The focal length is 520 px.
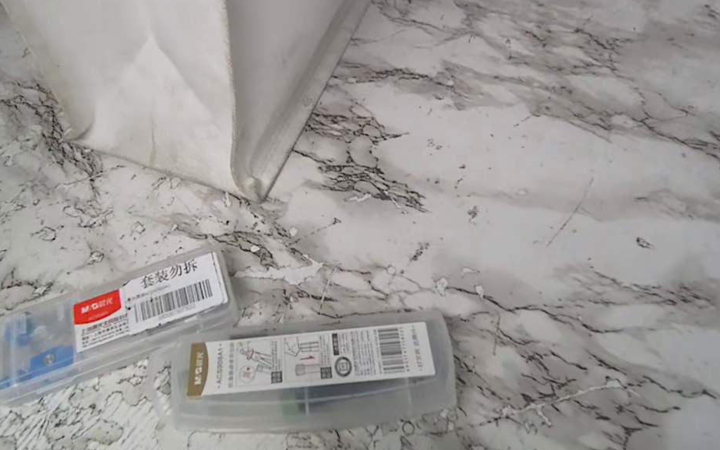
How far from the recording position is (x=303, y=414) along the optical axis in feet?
0.73

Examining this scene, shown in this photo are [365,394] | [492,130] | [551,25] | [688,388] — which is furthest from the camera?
[551,25]

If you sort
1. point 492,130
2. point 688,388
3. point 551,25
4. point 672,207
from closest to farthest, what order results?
point 688,388 → point 672,207 → point 492,130 → point 551,25

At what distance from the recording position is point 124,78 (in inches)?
12.13

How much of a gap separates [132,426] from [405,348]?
0.438ft

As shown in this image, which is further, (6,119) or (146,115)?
(6,119)

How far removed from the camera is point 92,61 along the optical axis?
299 mm

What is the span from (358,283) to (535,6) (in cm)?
25.8

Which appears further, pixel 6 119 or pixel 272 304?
pixel 6 119

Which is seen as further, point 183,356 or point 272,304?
point 272,304

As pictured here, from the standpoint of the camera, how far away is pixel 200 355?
0.772ft

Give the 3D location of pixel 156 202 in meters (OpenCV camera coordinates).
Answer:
(-0.126, -0.013, 0.310)

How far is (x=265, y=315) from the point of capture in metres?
0.27

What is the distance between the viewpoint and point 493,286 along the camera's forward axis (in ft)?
0.91

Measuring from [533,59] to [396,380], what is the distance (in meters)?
0.25

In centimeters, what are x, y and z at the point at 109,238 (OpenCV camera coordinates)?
(-14.9, 0.8, 29.5)

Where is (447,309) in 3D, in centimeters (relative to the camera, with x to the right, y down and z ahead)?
(4.3, 4.0, 27.1)

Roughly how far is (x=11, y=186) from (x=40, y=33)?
0.10 m

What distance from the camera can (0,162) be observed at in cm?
33.0

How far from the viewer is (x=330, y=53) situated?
14.38 inches

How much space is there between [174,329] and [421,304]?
124 millimetres

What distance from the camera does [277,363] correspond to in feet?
0.77

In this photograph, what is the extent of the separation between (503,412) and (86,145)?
0.29 m
